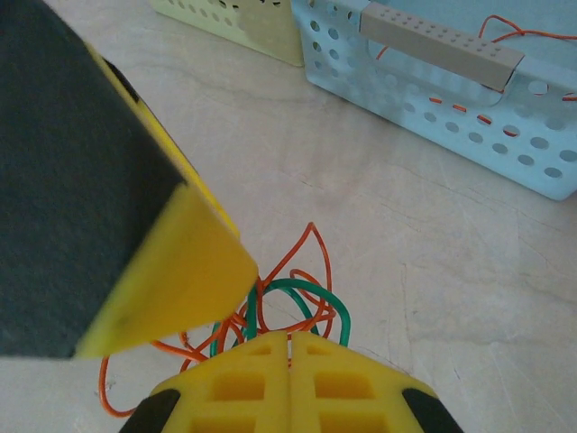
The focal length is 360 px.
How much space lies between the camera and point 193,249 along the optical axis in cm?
6.3

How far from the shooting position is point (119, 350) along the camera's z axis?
6.0cm

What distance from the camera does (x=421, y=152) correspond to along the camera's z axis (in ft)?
0.776

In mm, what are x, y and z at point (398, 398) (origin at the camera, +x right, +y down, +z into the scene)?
(19, 31, 60)

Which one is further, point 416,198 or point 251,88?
point 251,88

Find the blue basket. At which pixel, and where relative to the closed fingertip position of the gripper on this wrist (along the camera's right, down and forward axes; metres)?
[469, 108], offset (0.100, -0.095, 0.100)

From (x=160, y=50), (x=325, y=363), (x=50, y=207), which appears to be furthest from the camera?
(x=160, y=50)

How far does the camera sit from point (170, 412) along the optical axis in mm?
57

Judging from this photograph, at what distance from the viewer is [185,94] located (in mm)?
294

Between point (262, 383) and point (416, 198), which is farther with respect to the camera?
point (416, 198)

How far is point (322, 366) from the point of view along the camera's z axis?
71mm

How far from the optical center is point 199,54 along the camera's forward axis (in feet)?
1.041

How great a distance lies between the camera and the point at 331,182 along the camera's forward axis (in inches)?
9.21

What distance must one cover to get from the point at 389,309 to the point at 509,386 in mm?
63

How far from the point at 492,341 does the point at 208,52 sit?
1.006ft

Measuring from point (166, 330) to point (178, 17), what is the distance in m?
0.356

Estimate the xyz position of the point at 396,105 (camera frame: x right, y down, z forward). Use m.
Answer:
(0.073, -0.073, 0.231)

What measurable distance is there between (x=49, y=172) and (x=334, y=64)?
8.84 inches
